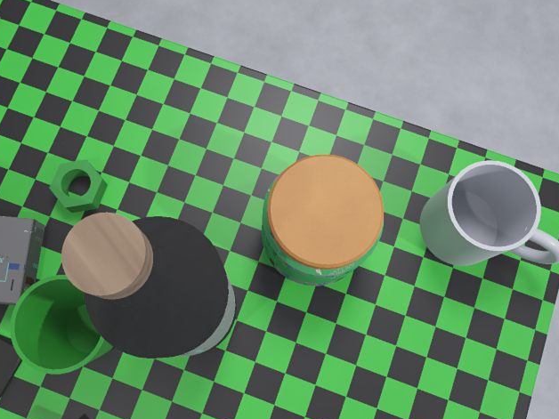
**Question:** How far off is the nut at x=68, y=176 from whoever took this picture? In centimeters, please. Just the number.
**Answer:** 52.3

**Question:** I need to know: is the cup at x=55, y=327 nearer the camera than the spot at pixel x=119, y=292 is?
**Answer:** no

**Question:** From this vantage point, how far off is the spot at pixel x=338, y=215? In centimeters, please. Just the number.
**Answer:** 43.5

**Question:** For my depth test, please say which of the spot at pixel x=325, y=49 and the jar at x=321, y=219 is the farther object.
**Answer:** spot at pixel x=325, y=49

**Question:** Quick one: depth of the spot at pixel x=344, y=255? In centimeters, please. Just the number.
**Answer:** 42.9

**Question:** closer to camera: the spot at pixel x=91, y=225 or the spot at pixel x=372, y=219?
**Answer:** spot at pixel x=91, y=225

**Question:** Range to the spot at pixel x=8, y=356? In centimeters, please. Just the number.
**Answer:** 49.4

